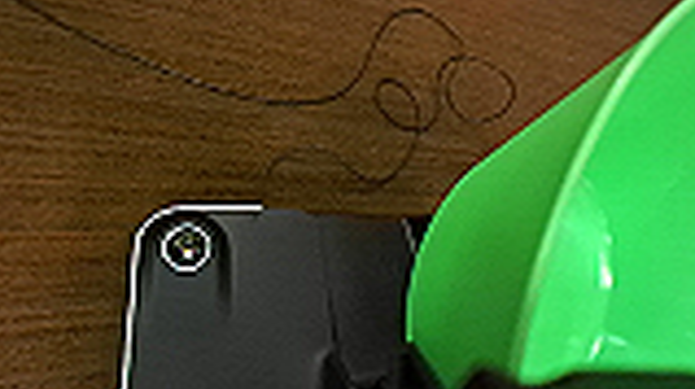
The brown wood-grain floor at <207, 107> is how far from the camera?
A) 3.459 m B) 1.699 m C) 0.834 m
C

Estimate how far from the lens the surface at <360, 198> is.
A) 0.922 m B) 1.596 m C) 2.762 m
A

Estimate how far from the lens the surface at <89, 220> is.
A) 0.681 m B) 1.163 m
A

